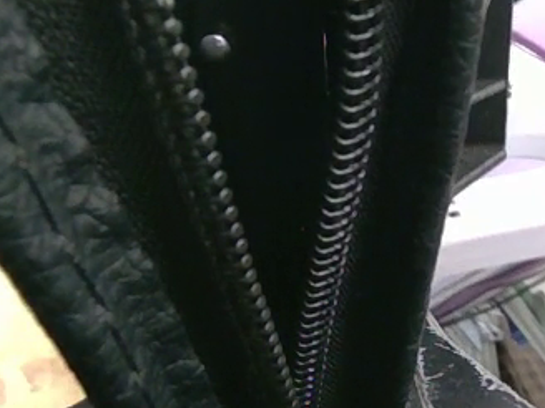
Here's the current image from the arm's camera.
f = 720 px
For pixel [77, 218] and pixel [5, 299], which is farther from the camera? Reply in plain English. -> The farther one is pixel [5, 299].
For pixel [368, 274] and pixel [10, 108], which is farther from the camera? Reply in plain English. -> The farther one is pixel [368, 274].
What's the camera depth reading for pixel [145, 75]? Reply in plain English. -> Somewhere near 6.6 cm.
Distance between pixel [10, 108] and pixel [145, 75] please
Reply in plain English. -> Approximately 1.3 cm.
